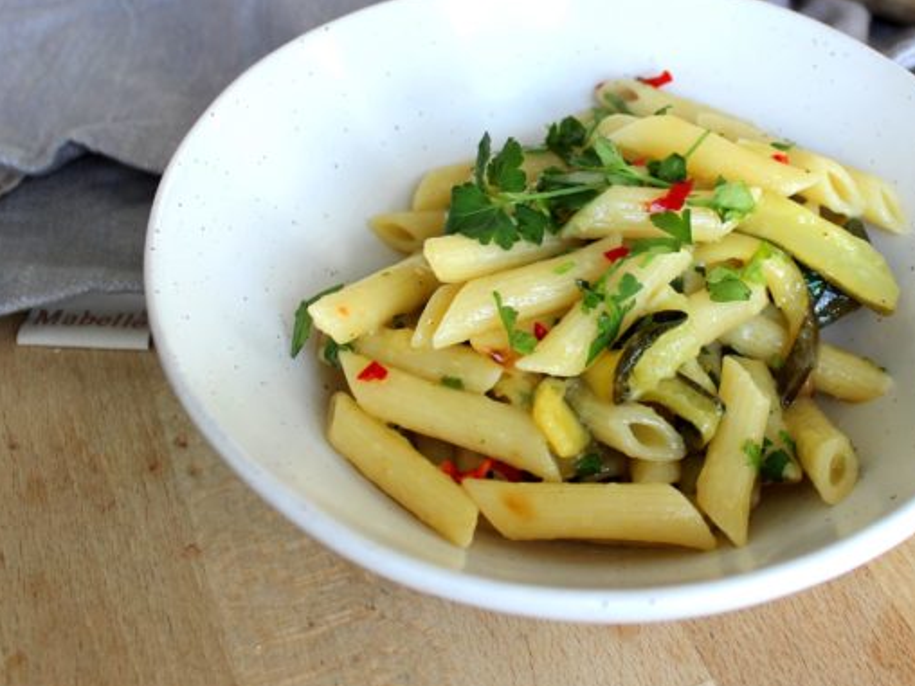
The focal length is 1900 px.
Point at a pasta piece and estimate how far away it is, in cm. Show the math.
Position in the image: (591, 512)
Edges: (465, 490), (708, 528)
Size in pixels = √((708 − 465)² + (528 − 490)²) = 246 px
Actual size ≈ 5.3 cm
Distance from the camera = focal length × actual size ÷ size in pixels = 1900 × 5.3 ÷ 246 = 40.9 cm
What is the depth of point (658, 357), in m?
0.426
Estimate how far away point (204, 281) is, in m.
0.430
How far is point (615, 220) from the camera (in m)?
0.448
